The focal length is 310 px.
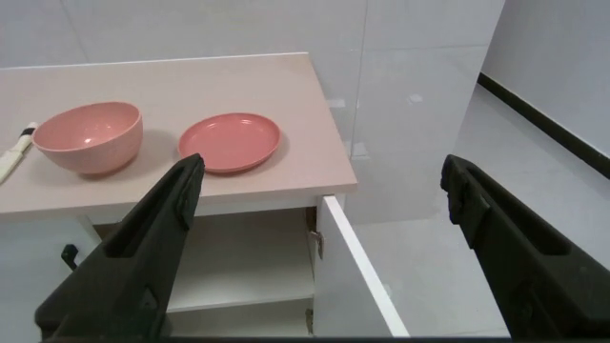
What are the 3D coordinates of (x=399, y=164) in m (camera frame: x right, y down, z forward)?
(0.399, -0.031, 1.261)

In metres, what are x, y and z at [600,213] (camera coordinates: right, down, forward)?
(1.348, 0.188, 1.376)

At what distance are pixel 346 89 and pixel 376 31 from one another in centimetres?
19.5

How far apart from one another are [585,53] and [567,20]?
0.672ft

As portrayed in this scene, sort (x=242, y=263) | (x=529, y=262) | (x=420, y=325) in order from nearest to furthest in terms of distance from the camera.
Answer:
(x=529, y=262) < (x=242, y=263) < (x=420, y=325)

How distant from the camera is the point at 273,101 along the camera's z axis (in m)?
0.663

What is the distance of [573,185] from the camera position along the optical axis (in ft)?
4.911

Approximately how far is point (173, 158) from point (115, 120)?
0.124m

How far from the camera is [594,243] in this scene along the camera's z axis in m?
1.269

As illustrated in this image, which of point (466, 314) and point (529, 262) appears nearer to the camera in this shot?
point (529, 262)

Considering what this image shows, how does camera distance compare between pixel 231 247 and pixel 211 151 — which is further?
pixel 231 247

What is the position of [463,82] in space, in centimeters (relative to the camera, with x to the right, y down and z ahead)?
(55.1, -30.6, 104.6)

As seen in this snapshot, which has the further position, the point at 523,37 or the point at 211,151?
the point at 523,37

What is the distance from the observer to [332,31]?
89.8 cm

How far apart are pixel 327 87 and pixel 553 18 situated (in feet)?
4.988

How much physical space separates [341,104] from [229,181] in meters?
0.681

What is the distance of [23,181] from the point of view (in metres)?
0.482

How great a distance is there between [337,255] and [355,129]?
0.738 meters

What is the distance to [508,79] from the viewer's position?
1995mm

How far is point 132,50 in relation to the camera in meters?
0.880

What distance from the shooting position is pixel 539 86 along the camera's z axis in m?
1.785

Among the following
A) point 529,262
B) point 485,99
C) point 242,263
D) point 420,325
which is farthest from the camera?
point 485,99

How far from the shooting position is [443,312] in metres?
1.064
